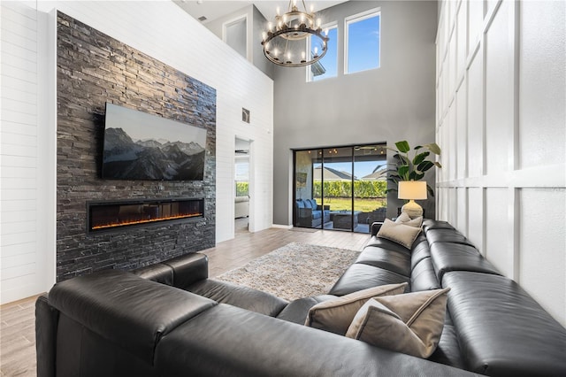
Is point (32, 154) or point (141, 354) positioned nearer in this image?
point (141, 354)

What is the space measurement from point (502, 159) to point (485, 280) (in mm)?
801

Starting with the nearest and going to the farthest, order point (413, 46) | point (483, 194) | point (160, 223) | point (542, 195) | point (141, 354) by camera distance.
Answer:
point (141, 354) → point (542, 195) → point (483, 194) → point (160, 223) → point (413, 46)

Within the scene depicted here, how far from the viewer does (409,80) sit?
5.82 metres

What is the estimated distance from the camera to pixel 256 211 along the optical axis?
6676mm

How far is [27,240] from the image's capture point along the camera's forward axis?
2.73 m

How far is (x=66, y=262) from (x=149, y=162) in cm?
158

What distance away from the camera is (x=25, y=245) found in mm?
2715

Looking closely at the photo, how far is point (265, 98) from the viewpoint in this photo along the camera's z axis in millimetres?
7102

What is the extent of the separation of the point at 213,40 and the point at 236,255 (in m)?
4.33

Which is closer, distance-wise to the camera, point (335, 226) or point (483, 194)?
point (483, 194)

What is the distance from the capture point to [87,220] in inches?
122

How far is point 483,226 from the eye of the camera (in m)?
1.96

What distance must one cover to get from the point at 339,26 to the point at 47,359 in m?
7.82

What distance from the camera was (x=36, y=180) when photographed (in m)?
2.80

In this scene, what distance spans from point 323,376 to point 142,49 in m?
4.75

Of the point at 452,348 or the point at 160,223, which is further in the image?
the point at 160,223

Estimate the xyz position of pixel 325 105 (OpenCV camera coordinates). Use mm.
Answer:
(1146, -2209, 6766)

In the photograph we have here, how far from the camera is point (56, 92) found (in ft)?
9.18

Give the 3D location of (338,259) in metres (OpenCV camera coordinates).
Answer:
(0.88, 1.14, 4.05)

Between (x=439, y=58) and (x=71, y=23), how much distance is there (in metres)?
5.77

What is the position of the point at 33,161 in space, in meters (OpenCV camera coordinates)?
(-2.73, -0.29, 2.77)

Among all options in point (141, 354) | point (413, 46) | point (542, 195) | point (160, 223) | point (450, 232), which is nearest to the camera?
point (141, 354)
